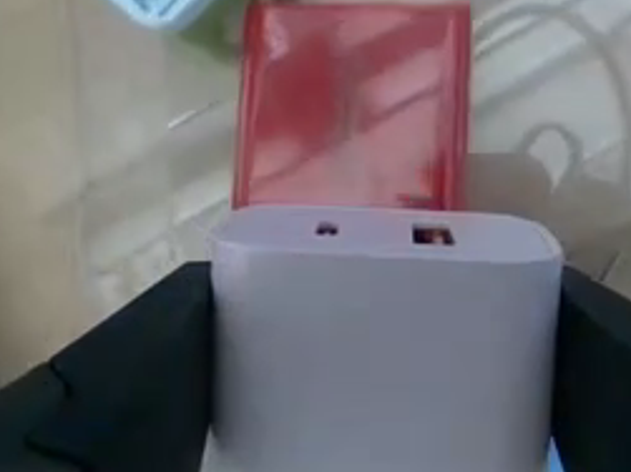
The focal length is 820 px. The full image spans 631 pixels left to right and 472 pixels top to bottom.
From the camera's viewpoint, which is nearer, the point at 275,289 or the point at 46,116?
the point at 275,289

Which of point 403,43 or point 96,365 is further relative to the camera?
point 403,43

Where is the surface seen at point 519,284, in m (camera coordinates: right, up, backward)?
(0.022, -0.005, -0.092)

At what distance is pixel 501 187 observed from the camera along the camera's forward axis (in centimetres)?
17.9

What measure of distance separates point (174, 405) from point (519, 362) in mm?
38

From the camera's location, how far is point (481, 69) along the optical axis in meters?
0.179

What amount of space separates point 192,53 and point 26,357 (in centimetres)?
8.5

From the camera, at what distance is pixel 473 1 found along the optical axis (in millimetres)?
179

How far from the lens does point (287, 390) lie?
9.5 centimetres

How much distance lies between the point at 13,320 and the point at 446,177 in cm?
11.6

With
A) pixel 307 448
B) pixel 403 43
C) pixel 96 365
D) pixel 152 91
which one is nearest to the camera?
pixel 96 365

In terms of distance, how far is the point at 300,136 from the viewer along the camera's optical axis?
156mm

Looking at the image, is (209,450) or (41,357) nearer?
(209,450)

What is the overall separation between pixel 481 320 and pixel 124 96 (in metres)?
0.129

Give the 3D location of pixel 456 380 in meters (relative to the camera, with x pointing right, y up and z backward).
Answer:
(0.016, -0.016, -0.093)

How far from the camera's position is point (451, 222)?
10.5 cm

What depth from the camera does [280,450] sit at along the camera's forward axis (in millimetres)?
96

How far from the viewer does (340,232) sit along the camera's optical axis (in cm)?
9.8

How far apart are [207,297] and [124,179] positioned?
107 mm

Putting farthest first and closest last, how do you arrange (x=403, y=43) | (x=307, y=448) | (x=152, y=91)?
(x=152, y=91) → (x=403, y=43) → (x=307, y=448)

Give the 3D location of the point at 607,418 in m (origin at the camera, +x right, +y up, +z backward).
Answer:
(0.030, -0.018, -0.086)

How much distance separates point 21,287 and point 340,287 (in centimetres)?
13.3

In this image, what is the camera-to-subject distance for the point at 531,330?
0.306 ft
